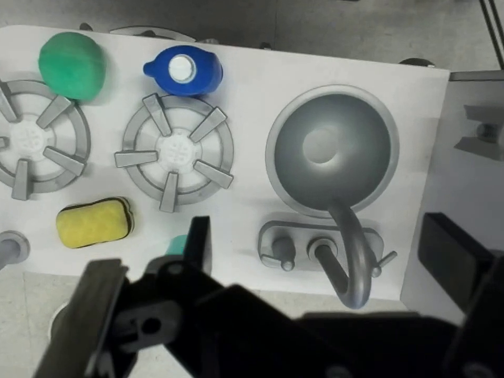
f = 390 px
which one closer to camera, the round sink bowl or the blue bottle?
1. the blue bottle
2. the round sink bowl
1. the blue bottle
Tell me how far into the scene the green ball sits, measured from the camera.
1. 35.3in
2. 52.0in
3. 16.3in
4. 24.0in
3. 16.3in
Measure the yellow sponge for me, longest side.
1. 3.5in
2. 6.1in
1. 3.5in
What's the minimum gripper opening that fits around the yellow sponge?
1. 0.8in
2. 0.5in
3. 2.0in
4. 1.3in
3. 2.0in
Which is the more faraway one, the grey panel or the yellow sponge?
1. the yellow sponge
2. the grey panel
1. the yellow sponge
